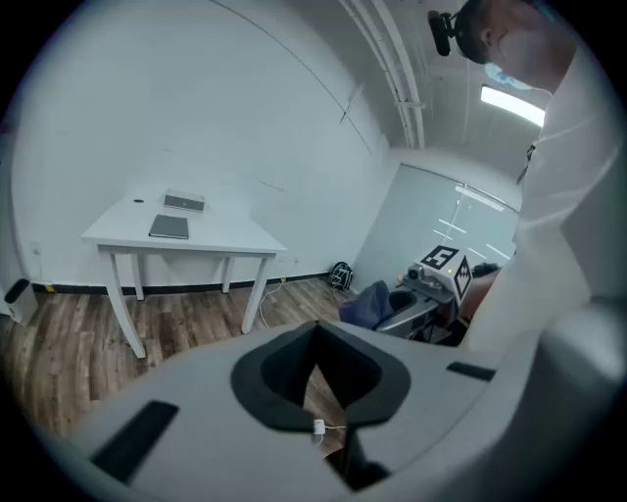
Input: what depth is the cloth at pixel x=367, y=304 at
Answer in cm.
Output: approximately 18.1 cm
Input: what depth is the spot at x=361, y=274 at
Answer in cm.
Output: approximately 253.0 cm
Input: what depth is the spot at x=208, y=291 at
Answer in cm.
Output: approximately 111.6 cm
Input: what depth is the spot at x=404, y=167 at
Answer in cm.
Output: approximately 207.0 cm
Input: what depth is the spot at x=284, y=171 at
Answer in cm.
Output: approximately 116.4 cm
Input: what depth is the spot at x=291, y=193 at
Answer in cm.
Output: approximately 132.0 cm
